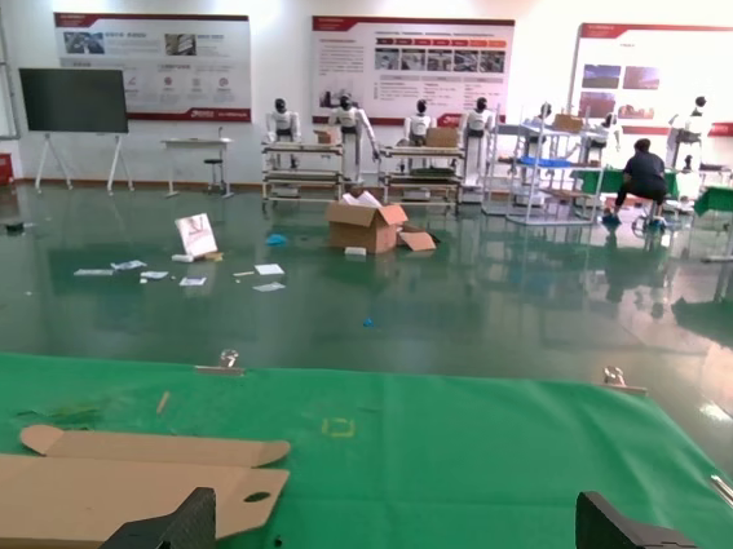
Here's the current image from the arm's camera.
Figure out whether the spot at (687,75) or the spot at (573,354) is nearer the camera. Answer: The spot at (573,354)
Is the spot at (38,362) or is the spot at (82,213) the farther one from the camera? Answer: The spot at (82,213)
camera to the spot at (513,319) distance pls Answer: 3.4 m
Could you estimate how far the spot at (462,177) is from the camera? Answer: 6.8 m
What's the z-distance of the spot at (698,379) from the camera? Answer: 2.8 m
